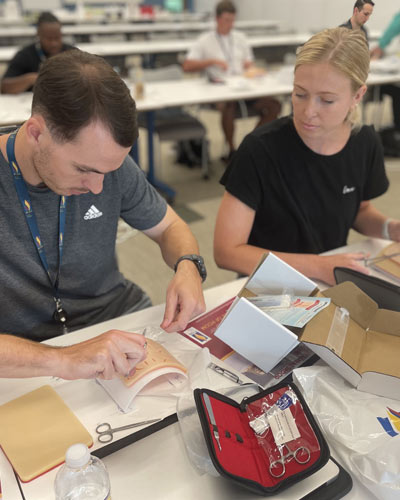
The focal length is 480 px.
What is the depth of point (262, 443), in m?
0.811
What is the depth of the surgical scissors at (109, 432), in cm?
86.5
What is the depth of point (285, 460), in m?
0.787
